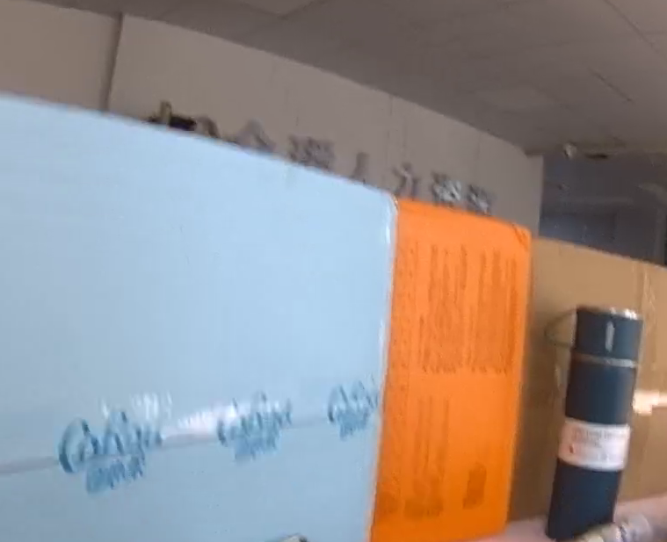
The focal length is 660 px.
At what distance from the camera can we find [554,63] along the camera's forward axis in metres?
4.142

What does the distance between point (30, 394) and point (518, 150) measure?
256.60 inches

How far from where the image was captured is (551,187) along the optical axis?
21.243ft

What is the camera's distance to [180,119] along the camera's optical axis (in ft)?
13.300

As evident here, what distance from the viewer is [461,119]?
5.762 m

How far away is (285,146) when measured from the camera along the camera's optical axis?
4722 mm

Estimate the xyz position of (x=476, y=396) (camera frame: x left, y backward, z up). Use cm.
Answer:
(-12.2, -54.2, -10.6)

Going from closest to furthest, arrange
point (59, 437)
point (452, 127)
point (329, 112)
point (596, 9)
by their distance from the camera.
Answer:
1. point (59, 437)
2. point (596, 9)
3. point (329, 112)
4. point (452, 127)

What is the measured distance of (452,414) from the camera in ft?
1.736

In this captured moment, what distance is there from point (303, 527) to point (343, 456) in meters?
0.051

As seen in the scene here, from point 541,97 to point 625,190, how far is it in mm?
1764

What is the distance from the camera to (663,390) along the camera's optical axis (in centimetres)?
69.9

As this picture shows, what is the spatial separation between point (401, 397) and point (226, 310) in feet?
0.752

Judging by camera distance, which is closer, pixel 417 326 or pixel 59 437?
pixel 59 437

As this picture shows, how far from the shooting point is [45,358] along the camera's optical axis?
235 millimetres

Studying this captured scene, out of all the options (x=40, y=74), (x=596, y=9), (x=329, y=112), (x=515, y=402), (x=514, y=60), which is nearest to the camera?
(x=515, y=402)

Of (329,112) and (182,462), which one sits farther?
(329,112)

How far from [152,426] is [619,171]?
21.262 feet

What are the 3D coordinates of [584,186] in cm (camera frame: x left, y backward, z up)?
(-248.3, -621.9, 91.6)

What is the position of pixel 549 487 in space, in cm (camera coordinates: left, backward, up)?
(-21.4, -59.5, -20.9)

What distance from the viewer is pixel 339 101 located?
4.999 m

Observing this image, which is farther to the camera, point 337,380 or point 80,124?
point 337,380

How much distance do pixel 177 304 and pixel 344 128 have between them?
16.004 ft
